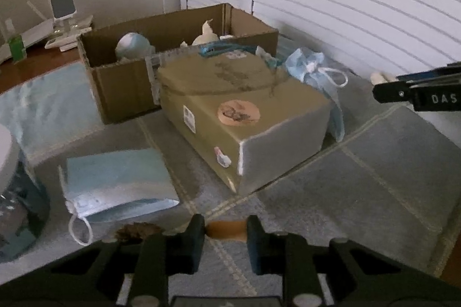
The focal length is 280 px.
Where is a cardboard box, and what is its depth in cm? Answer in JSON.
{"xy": [252, 121], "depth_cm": 18.4}
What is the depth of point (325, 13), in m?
0.386
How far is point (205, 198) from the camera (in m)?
0.212
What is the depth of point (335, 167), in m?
0.234
